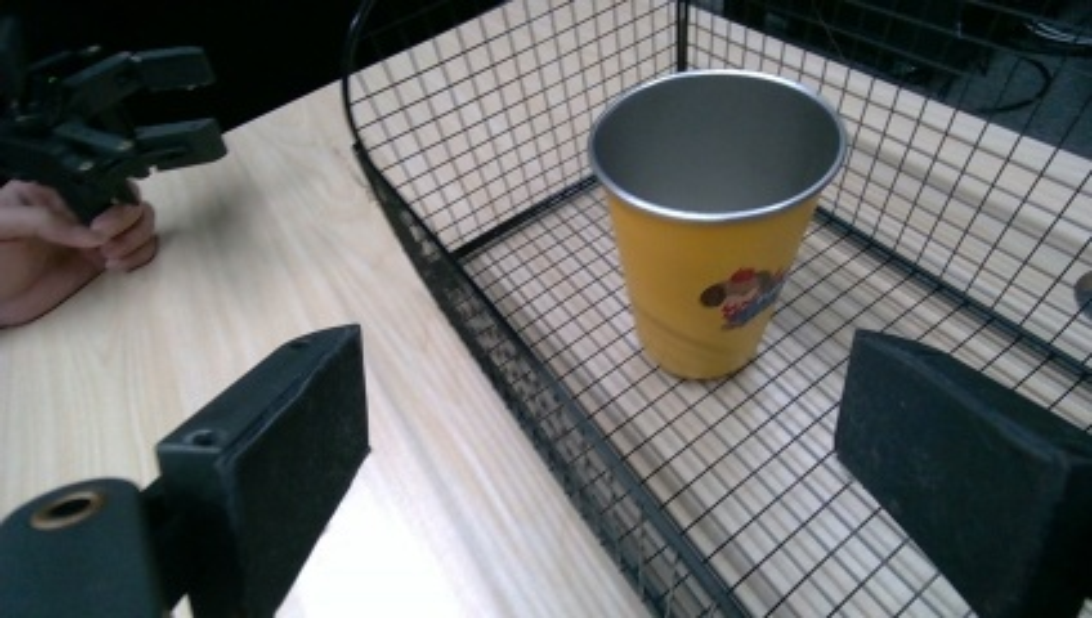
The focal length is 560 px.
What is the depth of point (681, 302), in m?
0.212
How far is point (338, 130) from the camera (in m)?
0.475
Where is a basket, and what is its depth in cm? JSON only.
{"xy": [745, 531], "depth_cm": 22.1}
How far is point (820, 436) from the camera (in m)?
0.239
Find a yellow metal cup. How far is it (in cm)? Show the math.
Location: (717, 142)
Edges: (636, 322), (751, 72)
Size in the image = √((751 - 636)² + (322 - 72)²) = 275 px
Actual size ≈ 11.0 cm
Distance = focal length · actual size / size in the image = 560 · 11.0 / 275 = 22.4 cm
